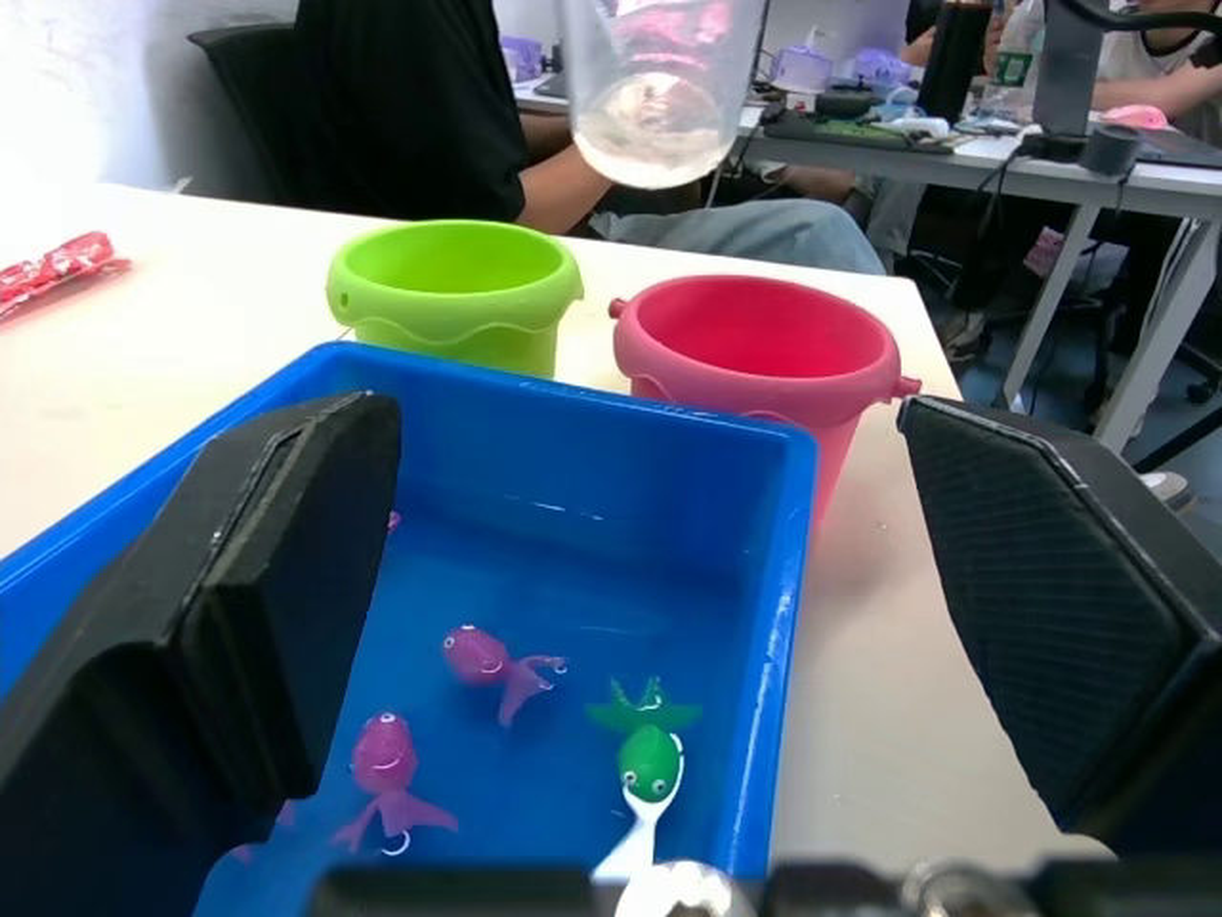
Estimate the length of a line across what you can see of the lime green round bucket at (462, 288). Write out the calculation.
Actual size ≈ 10.5 cm
Edges: (333, 262), (565, 309)
Apparent size = √((565 - 333)² + (309 - 262)²) = 237 px
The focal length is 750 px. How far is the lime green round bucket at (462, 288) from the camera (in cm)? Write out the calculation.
Depth = focal length · actual size / apparent size = 750 · 10.5 / 237 = 33.2 cm
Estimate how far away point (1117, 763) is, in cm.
6.2
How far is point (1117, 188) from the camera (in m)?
0.972
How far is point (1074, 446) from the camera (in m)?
0.073
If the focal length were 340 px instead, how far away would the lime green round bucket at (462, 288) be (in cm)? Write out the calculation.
Depth = focal length · actual size / apparent size = 340 · 10.5 / 237 = 15.1 cm
